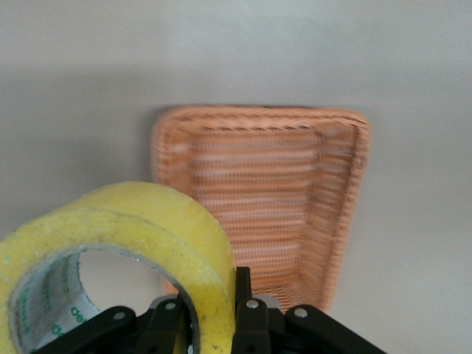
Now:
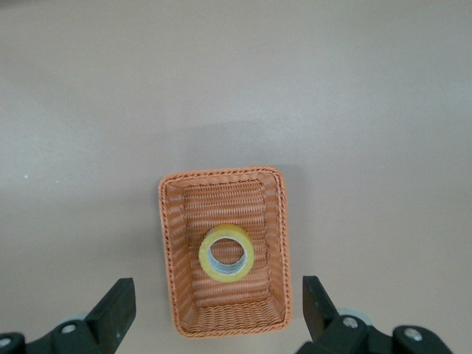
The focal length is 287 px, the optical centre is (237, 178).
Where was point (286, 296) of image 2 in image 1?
[325, 289]
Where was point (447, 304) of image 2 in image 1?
out of view
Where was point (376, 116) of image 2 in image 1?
out of view
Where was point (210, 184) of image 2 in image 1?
[238, 128]
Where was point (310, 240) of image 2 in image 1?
[360, 214]
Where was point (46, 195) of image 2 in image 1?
out of view
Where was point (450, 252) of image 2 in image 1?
out of view
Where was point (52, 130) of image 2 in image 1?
out of view
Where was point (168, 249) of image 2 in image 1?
hidden
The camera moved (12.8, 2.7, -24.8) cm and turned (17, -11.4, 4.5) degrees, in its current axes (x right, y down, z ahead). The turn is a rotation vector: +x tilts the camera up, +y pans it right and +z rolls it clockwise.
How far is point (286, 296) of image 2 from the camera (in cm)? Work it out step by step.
In image 1: (325, 289)
Lens distortion: small
Without the rotation = (325, 289) rotated by (-17, 11.4, -4.5) degrees = (434, 410)
Disparity in x = 434 - 286 = 148 px
Pixels from centre = 434 - 237 = 197 px
Depth = (focal length * move right - pixels from centre * move ahead) / disparity = (287 * 12.8 - 197 * (-24.8)) / 148 = (3673.6 - (-4885.6)) / 148 = 8559.2 / 148 = 57.8 cm
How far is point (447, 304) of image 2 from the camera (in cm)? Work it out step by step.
In image 1: out of view, so can't triangulate
Estimated depth: about 63.6 cm
